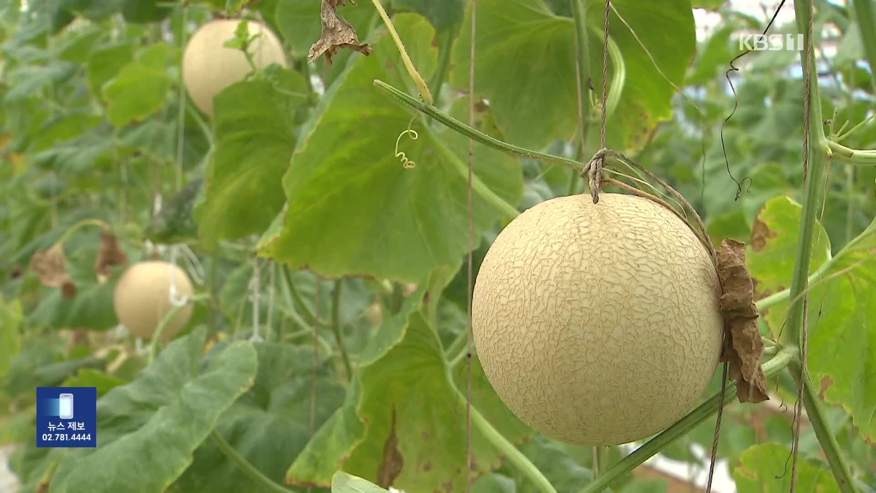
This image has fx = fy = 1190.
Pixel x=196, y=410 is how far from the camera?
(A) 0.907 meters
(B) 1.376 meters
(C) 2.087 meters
A
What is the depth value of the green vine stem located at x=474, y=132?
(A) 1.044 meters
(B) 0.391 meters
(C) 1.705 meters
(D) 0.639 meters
D
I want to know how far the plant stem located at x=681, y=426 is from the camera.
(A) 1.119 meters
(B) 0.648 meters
B
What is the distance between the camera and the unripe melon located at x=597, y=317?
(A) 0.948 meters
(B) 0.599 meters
B
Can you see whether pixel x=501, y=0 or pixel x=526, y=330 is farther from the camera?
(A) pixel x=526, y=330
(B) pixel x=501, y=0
B
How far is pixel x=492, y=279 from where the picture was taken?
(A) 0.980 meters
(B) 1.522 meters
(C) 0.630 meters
C
